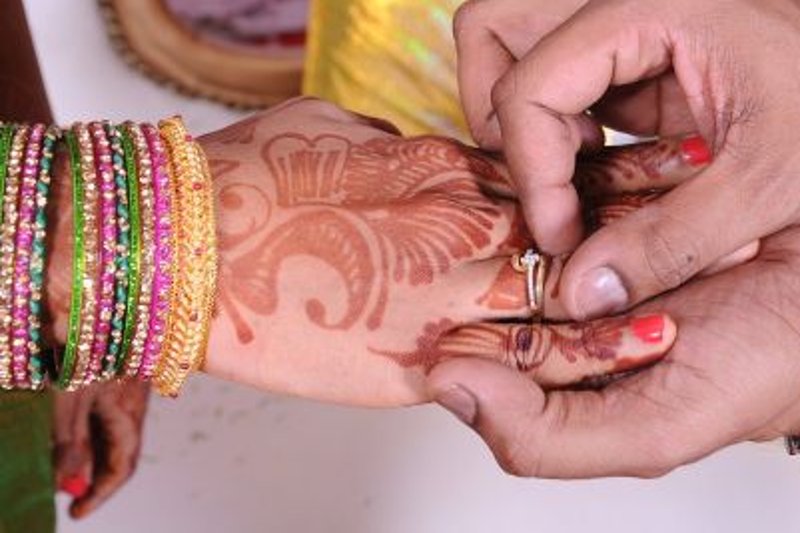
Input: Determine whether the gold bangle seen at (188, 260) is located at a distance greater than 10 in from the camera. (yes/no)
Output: yes
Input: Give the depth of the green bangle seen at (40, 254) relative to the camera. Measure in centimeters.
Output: 45.6 cm
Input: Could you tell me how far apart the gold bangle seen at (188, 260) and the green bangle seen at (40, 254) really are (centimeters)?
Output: 3.6 cm
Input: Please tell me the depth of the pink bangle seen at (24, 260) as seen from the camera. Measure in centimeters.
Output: 45.4 cm
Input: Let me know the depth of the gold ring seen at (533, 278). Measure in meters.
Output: 0.504 m
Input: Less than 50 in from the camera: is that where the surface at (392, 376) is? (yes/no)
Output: yes
